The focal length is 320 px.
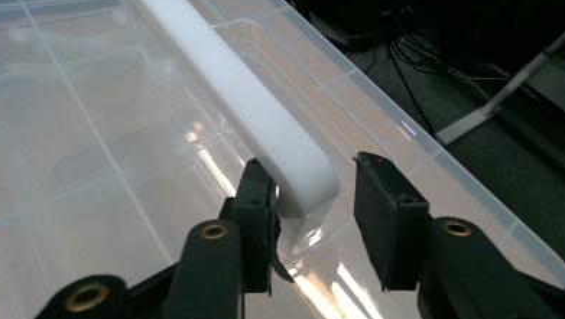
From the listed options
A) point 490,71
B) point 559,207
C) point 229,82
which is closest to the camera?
point 229,82

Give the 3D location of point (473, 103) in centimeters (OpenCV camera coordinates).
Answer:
(94.5, -27.9, 151.7)

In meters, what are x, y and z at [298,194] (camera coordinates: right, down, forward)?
(0.005, 0.010, 0.091)

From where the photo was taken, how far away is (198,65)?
0.121 metres

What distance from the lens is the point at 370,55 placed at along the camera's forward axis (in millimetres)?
1583

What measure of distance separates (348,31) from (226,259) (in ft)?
5.724

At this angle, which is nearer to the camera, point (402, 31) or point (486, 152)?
point (486, 152)

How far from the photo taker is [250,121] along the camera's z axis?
0.103m

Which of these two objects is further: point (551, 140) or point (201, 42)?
point (551, 140)

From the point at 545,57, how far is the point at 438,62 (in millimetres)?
493

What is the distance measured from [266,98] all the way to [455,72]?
5.913 feet

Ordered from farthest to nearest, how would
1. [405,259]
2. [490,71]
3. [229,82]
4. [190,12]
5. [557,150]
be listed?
1. [490,71]
2. [557,150]
3. [190,12]
4. [229,82]
5. [405,259]

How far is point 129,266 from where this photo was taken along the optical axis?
0.221 metres

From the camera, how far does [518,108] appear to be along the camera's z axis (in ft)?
5.133

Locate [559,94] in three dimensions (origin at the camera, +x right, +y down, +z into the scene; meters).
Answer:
(1.107, -0.260, 1.209)

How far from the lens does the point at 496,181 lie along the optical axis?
127.1 cm

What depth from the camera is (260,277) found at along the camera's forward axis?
79 mm

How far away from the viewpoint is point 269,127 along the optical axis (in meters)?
0.103

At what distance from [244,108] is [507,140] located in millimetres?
1690

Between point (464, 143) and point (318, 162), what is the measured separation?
4.912ft

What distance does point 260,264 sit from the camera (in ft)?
0.257

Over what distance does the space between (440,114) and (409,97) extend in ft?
0.519
